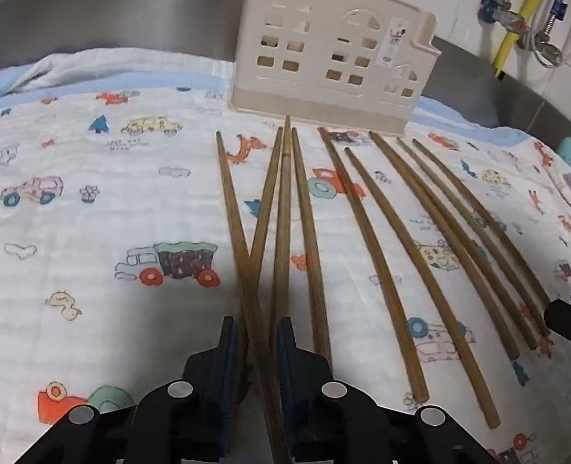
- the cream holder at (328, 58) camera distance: 253 millimetres
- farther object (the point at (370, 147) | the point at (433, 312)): the point at (370, 147)
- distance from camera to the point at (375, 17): 223 millimetres
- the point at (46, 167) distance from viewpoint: 182 millimetres
